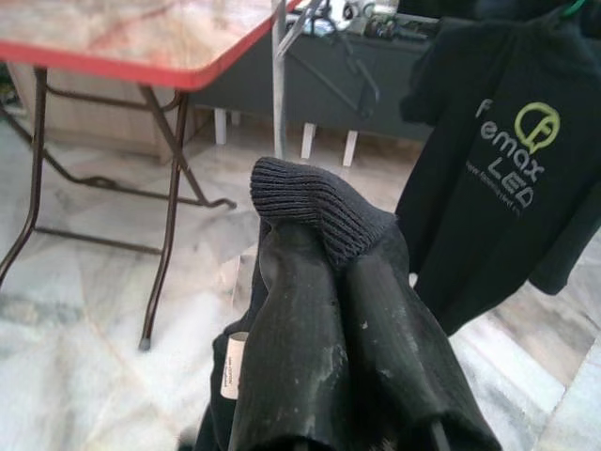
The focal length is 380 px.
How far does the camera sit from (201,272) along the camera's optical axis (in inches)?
43.54

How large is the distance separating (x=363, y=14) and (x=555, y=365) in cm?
128.3

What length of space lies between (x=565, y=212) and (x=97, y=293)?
3.443ft

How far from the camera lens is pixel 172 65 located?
0.323 metres

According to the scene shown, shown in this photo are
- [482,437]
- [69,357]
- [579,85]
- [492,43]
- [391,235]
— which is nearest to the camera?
[482,437]

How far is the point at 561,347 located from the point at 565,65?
0.880 metres

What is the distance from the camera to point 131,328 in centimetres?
93.5

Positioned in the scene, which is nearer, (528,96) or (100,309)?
(528,96)

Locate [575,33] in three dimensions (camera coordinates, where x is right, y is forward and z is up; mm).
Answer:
(346, 476, 245)

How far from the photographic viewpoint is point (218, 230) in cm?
126.6

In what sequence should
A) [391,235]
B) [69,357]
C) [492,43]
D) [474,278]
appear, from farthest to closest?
[69,357], [474,278], [492,43], [391,235]

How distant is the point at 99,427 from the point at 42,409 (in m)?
0.127

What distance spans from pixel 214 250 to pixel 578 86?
97.9cm

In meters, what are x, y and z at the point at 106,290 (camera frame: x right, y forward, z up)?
(-0.525, 1.013, -0.172)

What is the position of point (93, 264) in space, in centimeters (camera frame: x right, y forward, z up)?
(-59.7, 107.8, -10.8)

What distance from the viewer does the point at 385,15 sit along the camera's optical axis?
137.3cm

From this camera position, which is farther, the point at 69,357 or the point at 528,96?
the point at 69,357

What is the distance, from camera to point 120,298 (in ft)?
3.280

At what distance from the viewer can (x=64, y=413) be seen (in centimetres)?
77.1

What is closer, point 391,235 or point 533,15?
point 391,235

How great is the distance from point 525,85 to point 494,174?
13.8 centimetres

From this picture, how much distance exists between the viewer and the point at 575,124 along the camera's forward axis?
1.619 ft

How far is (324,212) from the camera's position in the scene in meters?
0.082
